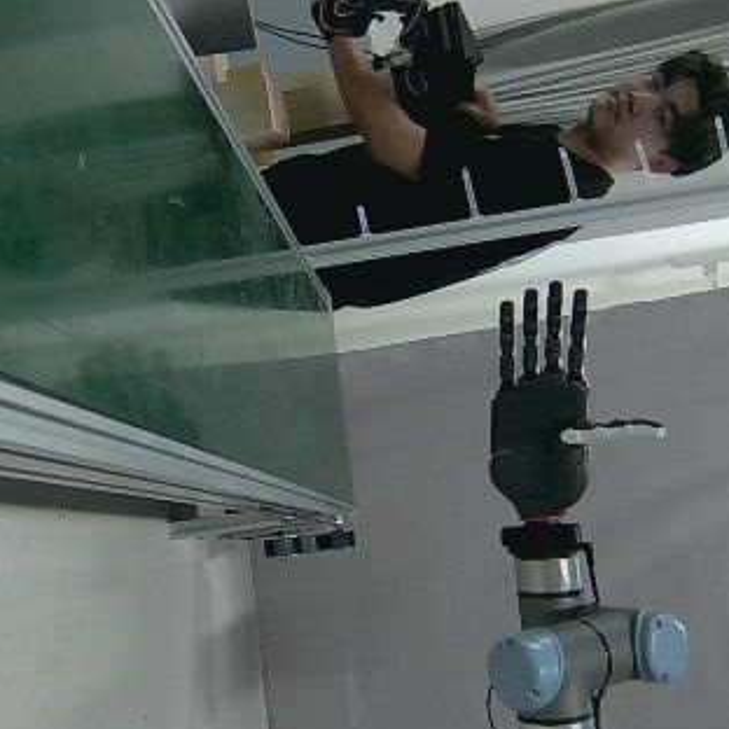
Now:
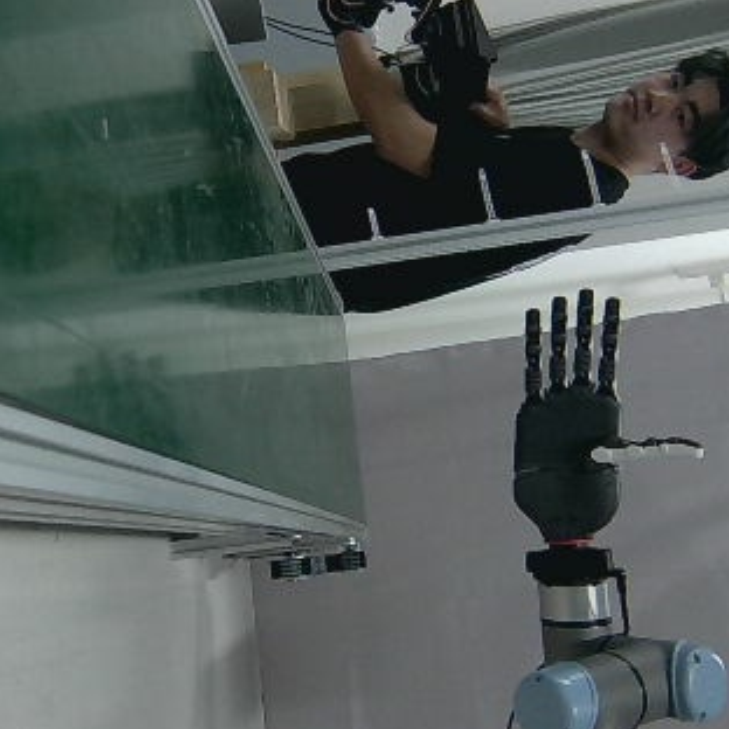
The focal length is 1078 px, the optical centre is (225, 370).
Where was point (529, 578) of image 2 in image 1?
[505, 552]
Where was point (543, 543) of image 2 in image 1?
[518, 520]
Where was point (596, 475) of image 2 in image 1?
[567, 455]
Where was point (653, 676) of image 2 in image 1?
[617, 640]
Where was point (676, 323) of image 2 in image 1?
[653, 311]
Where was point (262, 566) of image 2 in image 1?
[257, 546]
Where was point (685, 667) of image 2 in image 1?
[648, 631]
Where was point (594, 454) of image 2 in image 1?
[564, 436]
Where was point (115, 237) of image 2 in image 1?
[95, 246]
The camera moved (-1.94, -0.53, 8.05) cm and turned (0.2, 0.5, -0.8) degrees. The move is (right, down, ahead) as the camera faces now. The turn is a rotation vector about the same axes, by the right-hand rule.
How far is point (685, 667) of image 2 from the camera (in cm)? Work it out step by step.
Match in image 1: (648, 631)
Lens distortion: small
Corrected for the turn = (648, 631) rotated by (-0.2, -0.5, 0.8) degrees = (634, 640)
Parallax in x = 634 − 685 = -51 px
Pixels from centre = 634 − 225 = 409 px
Depth = (focal length × move right − pixels from centre × move ahead) ÷ parallax = (1078 × (-1.94) − 409 × 8.05) ÷ (-51) = (-2091.32 − 3292.45) ÷ (-51) = -5383.77 ÷ (-51) = 105.6 cm
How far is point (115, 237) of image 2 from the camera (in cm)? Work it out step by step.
Match in image 1: (95, 246)
Lens distortion: small
Corrected for the turn = (95, 246) rotated by (-0.2, -0.5, 0.8) degrees = (87, 248)
Parallax in x = 87 − 115 = -28 px
Pixels from centre = 87 − 225 = -138 px
Depth = (focal length × move right − pixels from centre × move ahead) ÷ parallax = (1078 × (-1.94) − (-138) × 8.05) ÷ (-28) = (-2091.32 − (-1110.9)) ÷ (-28) = -980.42 ÷ (-28) = 35.0 cm
